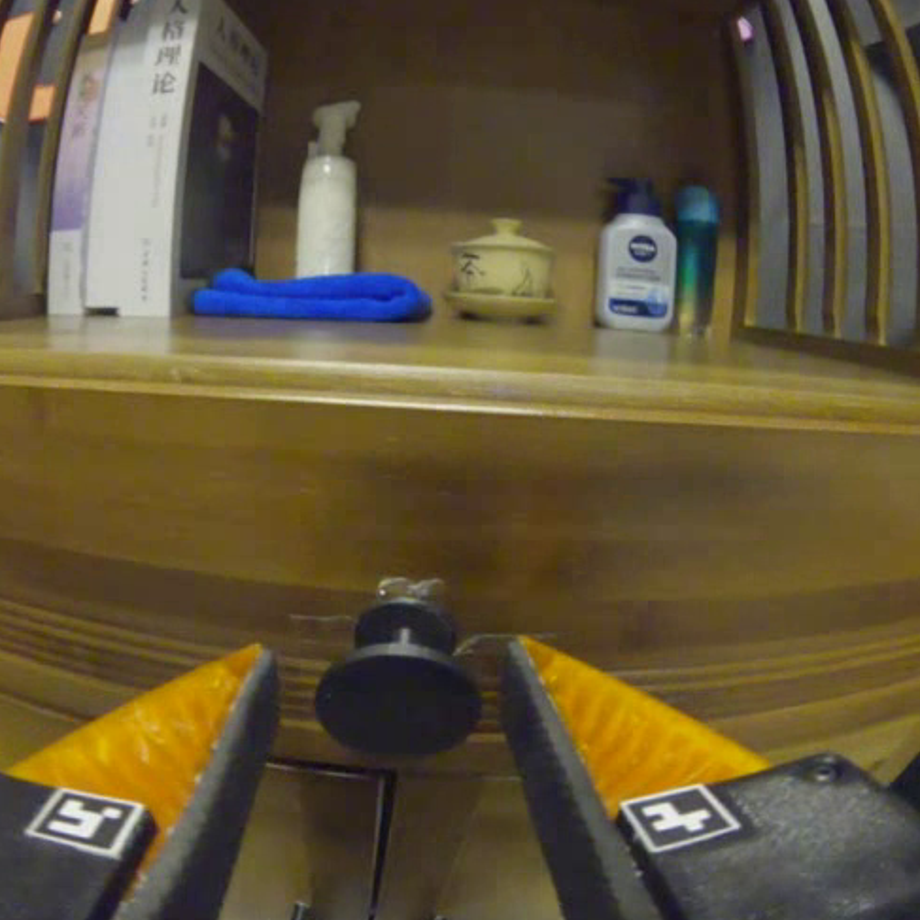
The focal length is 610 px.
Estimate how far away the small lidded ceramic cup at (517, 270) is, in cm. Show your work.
Actual span ≈ 6.8 cm
Edges: (454, 270), (552, 270)
Apparent span = 552 - 454 = 98 px
Depth = focal length × actual span / apparent span = 610 × 6.8 / 98 = 42.3 cm
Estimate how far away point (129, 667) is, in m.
0.17
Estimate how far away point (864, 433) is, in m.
0.14
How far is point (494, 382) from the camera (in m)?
0.15
